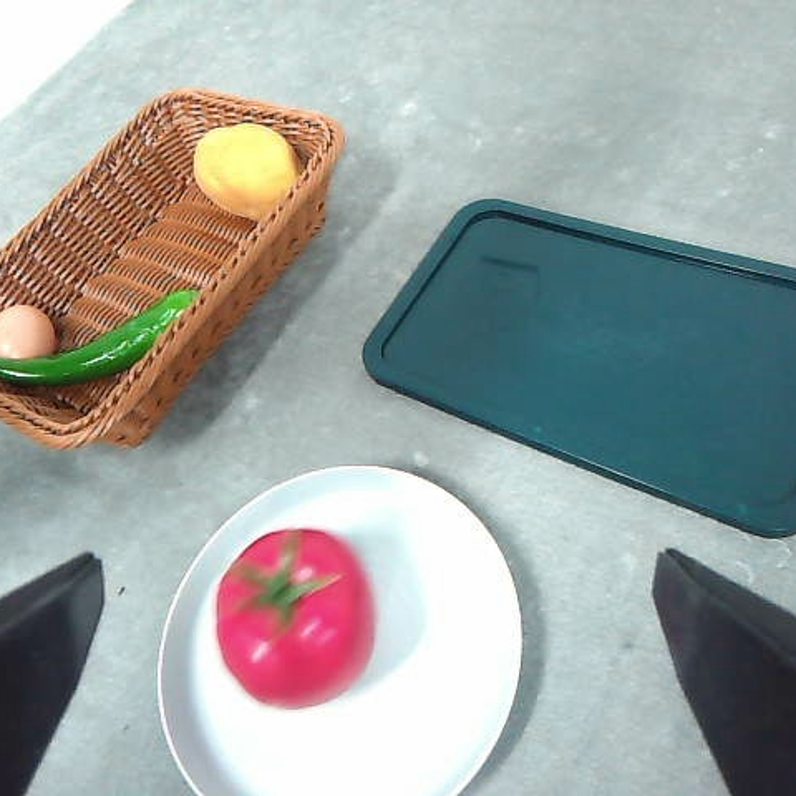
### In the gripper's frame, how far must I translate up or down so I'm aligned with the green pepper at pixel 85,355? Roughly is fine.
It's 0.08 meters down in the gripper's frame.

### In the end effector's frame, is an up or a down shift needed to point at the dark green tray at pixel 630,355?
You'd move down.

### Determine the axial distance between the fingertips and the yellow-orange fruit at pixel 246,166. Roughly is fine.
Approx. 0.43 meters.

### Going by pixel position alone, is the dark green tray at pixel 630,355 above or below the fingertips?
The dark green tray at pixel 630,355 appears above the fingertips in the picture.

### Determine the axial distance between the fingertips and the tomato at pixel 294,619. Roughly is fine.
Approx. 0.17 meters.

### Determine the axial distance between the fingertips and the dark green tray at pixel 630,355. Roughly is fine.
Approx. 0.31 meters.

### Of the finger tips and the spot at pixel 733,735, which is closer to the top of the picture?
The finger tips are nearer the top of the picture than the spot at pixel 733,735.

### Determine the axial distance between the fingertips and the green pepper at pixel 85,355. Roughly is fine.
Approx. 0.36 meters.

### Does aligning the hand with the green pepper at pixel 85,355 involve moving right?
No.

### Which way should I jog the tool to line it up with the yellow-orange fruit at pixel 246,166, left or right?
Left for the yellow-orange fruit at pixel 246,166.

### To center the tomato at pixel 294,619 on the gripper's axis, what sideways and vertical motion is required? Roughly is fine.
The gripper should go 0.04 meters left and 0.14 meters down.

